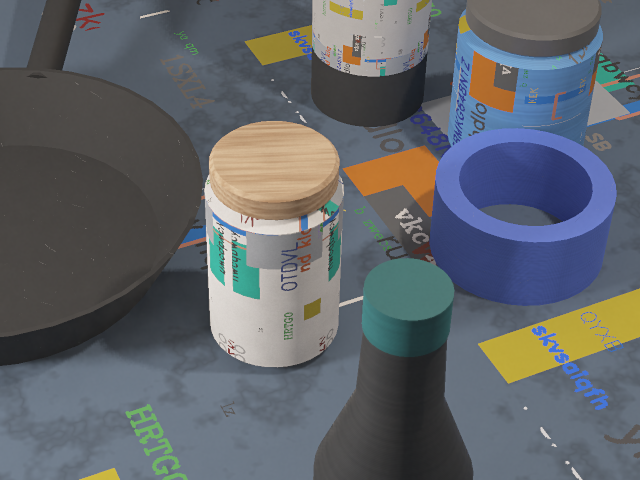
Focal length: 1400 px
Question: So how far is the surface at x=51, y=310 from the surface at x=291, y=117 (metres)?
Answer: 0.229 m.

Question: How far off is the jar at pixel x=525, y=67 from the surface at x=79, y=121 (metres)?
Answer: 0.279 m.

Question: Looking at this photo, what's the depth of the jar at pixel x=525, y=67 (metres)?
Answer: 0.814 m.

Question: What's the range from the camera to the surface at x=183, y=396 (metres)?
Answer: 0.735 m.

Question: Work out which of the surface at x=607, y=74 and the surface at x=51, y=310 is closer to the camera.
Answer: The surface at x=51, y=310.

